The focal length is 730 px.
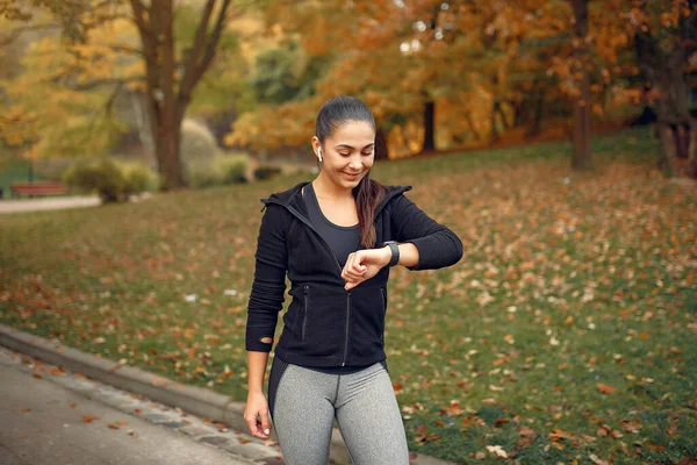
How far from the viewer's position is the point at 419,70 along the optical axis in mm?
23359

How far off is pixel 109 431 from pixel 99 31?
80.7 feet

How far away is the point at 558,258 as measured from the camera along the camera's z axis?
34.8 ft

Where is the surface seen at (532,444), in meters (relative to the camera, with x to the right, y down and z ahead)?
(1.32, 1.52, 5.24)

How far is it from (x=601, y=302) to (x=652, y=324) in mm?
990

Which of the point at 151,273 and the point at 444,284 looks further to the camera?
the point at 151,273

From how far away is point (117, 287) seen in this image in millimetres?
11539

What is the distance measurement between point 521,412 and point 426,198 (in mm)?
10490

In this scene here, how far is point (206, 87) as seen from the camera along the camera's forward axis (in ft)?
107

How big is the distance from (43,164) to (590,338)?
150 ft

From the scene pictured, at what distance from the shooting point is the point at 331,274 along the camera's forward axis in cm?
263

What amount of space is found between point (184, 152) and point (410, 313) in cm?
3272

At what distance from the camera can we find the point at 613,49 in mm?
19250

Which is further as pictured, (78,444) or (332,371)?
(78,444)

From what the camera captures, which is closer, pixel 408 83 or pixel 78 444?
pixel 78 444

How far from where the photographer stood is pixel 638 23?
12.9m

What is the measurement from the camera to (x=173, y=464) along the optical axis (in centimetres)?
536

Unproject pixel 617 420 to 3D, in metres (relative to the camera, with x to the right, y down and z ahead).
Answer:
(2.05, 1.43, 5.57)

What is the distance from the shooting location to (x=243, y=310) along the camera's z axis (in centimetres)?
994

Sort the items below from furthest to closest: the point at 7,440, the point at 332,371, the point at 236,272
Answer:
1. the point at 236,272
2. the point at 7,440
3. the point at 332,371

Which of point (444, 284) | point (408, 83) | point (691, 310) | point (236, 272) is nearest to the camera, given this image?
point (691, 310)

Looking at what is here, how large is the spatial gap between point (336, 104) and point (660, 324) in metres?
6.43

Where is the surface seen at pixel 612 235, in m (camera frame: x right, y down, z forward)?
(4.13, 0.05, 11.41)
